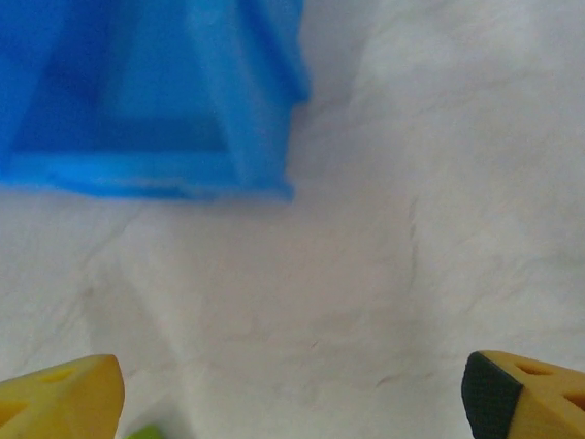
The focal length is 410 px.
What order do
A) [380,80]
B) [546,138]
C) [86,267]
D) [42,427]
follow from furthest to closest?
[86,267], [380,80], [546,138], [42,427]

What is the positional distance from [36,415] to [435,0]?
23.6 cm

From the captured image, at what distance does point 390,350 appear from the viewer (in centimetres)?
19.0

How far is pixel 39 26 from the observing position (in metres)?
0.207

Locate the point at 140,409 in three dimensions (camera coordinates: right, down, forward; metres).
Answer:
(-0.083, 0.104, 0.219)

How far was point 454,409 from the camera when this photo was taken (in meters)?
0.179

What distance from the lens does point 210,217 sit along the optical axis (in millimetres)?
225

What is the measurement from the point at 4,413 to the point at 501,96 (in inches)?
8.53

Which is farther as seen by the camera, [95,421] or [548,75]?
[548,75]

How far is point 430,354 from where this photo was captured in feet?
0.608

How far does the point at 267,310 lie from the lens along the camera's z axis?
0.209 metres

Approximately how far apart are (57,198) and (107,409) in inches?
8.25

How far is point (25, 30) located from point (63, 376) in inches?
7.69

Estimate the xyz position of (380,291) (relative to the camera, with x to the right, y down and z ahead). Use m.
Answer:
(0.042, 0.035, 0.195)

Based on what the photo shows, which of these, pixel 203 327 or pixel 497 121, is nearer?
pixel 497 121

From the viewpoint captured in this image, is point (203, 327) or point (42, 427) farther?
point (203, 327)

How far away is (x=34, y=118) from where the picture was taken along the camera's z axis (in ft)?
0.666

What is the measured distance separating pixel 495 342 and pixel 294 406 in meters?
0.098

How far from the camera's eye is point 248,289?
213 mm

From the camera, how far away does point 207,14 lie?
0.113 m

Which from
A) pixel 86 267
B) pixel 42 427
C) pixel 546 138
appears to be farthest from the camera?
pixel 86 267

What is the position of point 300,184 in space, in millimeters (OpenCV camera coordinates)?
(4, -18, 214)

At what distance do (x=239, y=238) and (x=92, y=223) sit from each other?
0.098m
